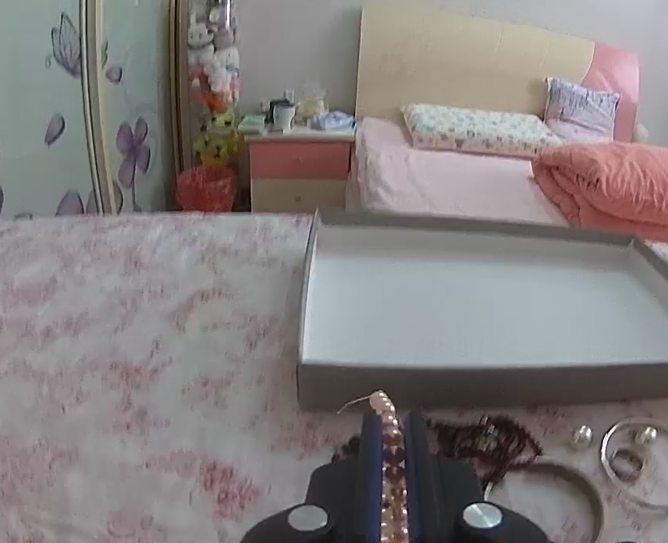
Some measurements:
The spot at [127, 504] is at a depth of 7.7 inches.
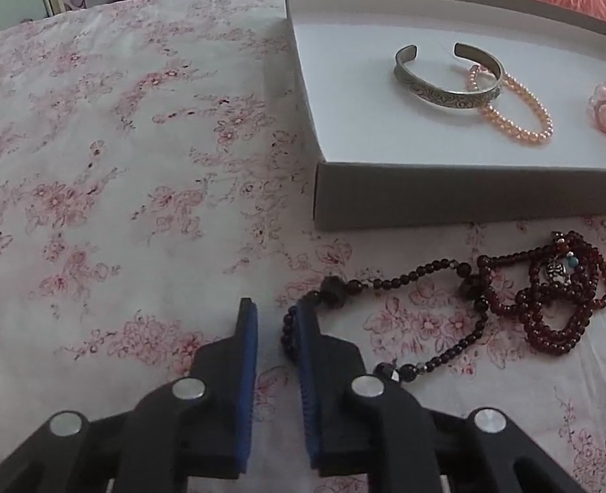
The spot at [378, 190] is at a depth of 5.1 inches.
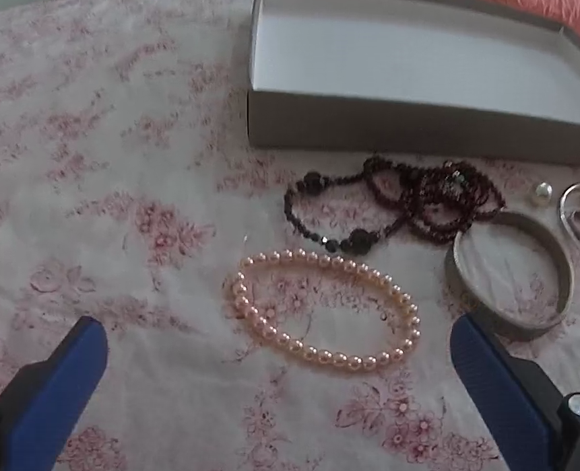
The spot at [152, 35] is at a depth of 11.4 inches.
